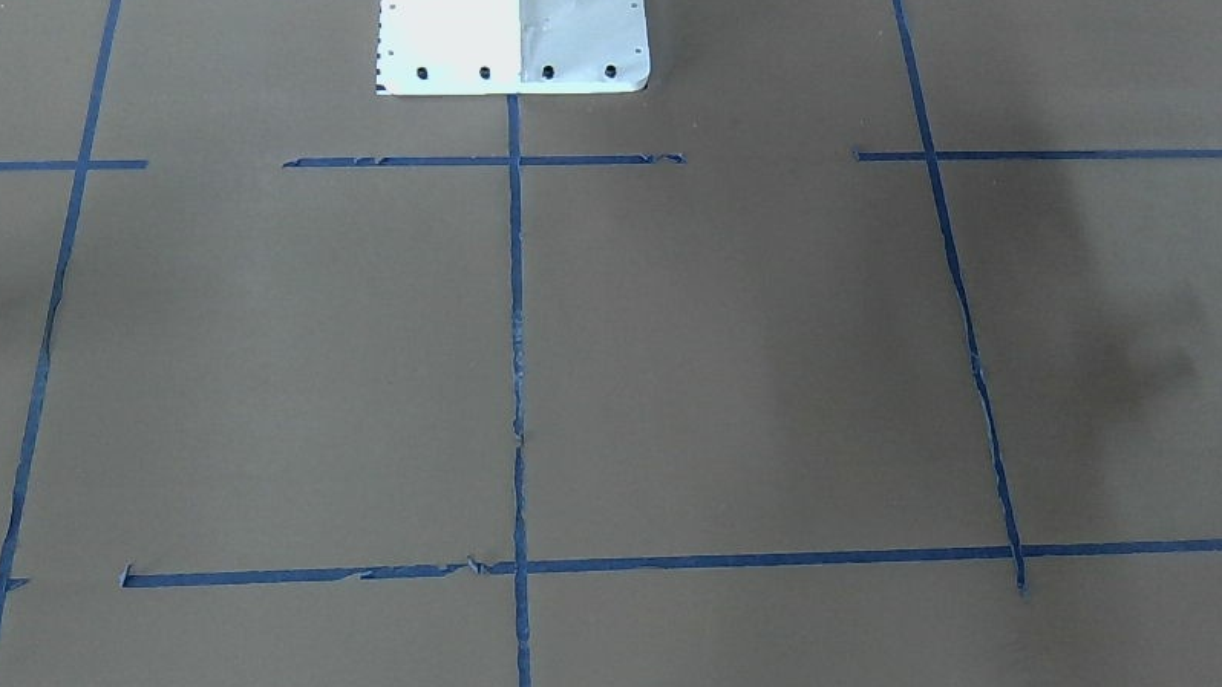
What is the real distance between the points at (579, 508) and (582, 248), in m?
0.252
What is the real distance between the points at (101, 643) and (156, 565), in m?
0.069
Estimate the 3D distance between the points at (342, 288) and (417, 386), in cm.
12.2
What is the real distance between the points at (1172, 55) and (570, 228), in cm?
65.8
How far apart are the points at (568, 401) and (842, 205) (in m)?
0.333
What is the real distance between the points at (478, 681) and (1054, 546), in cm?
47.5
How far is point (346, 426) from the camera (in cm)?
87.9
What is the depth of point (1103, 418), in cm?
91.4
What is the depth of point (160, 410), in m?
0.877
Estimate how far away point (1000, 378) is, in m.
0.924
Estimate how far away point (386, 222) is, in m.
0.962
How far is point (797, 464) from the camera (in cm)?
88.2
